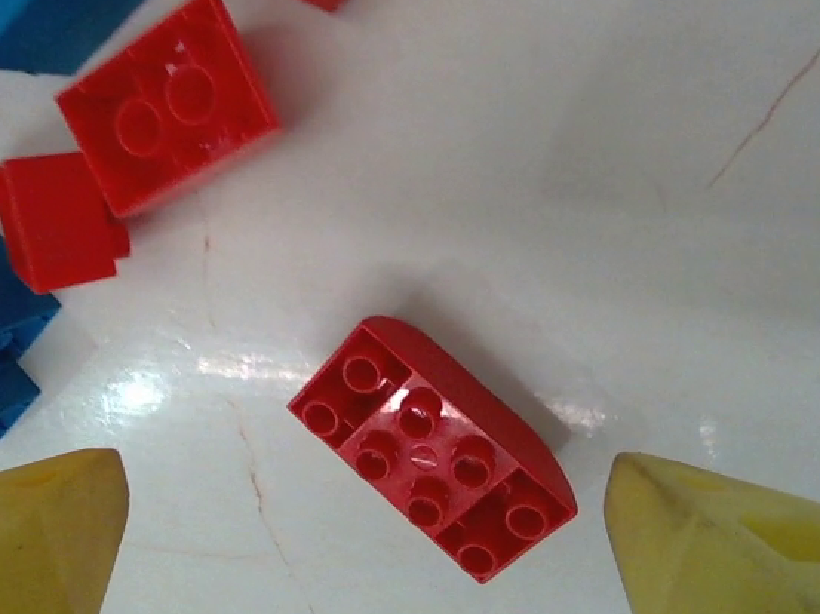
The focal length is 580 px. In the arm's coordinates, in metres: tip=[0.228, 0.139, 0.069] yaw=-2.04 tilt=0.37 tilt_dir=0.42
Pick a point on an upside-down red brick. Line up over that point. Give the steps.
Upside-down red brick: at (433, 450)
Where the gripper would land: (415, 384)
Error right in the image ≈ 0.005 m
Error up in the image ≈ -0.016 m
Image right, in the arm's axes = (cos(yaw), sin(yaw)) = (cos(-2.04), sin(-2.04)) = (-0.452, -0.892)
Image up, in the arm's axes = (-sin(yaw), cos(yaw)) = (0.892, -0.452)
Move = error right × image right + error up × image up = 0.005 × (-0.452, -0.892) + (-0.016) × (0.892, -0.452) = (-0.017, 0.003) m
Target = tip + move = (0.228, 0.139) + (-0.017, 0.003) = (0.211, 0.142) m
Distance to move = √((-0.017)² + 0.003²) = 0.017 m
Already lined up (within 0.02 m)? 0.017 < 0.02, so yes
